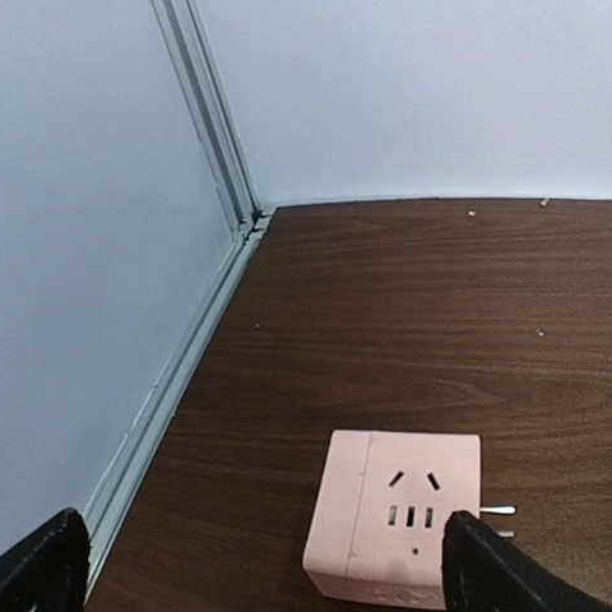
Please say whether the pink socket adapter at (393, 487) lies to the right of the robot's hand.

Yes.

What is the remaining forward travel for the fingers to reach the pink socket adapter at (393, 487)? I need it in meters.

0.041 meters.

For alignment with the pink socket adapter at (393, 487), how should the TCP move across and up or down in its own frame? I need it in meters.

Right: 0.046 meters, then down: 0.026 meters.

